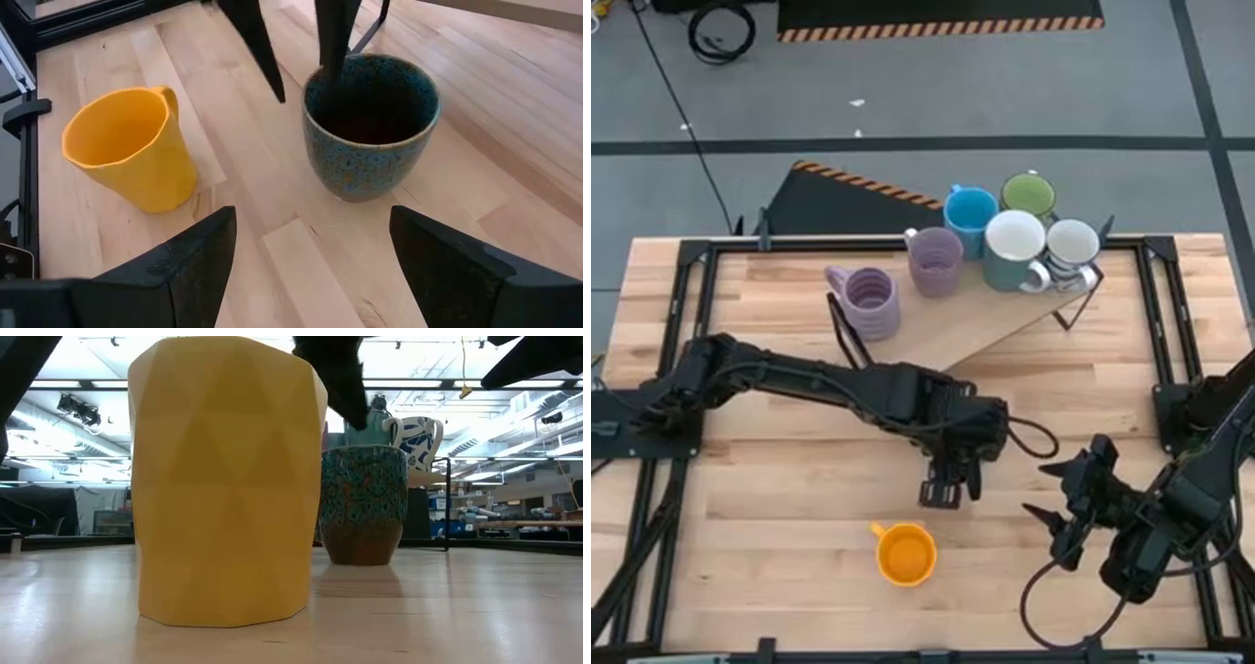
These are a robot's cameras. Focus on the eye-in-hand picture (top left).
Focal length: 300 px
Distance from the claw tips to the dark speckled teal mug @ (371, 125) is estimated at 19.7 centimeters.
